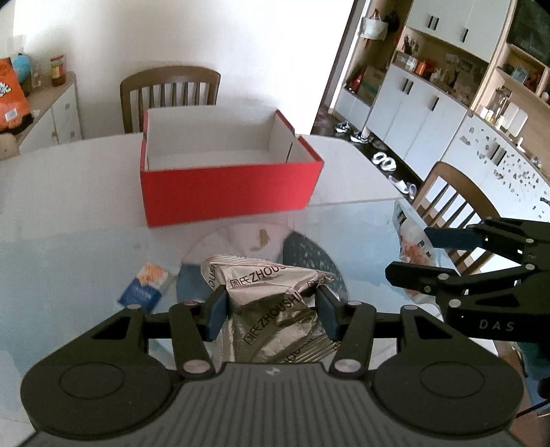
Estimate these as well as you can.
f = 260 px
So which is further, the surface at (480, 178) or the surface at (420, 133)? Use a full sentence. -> Depth comparison of the surface at (480, 178) and the surface at (420, 133): the farther is the surface at (420, 133).
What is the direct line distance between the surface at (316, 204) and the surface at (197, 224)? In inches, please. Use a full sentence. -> The segment joining the surface at (316, 204) and the surface at (197, 224) has a length of 9.2 inches.
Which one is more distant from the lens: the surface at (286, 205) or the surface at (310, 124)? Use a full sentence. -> Between the surface at (310, 124) and the surface at (286, 205), the one that lies farther from the camera is the surface at (310, 124).
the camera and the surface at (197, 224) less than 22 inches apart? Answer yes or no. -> Yes
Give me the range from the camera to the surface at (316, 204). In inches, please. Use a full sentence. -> The distance between the lens and the surface at (316, 204) is 19.7 inches.
